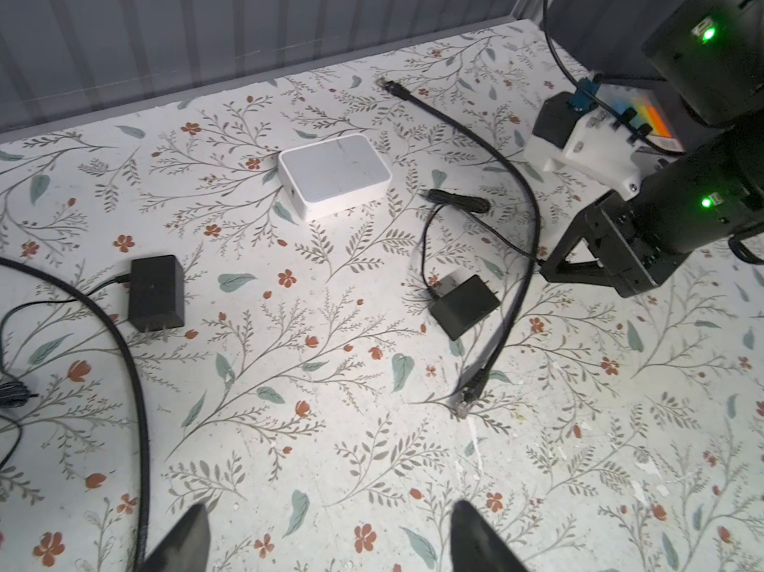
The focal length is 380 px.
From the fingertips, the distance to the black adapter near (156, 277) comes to 24.6 cm.
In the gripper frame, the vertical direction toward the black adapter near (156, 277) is down.
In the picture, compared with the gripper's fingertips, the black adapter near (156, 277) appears higher.
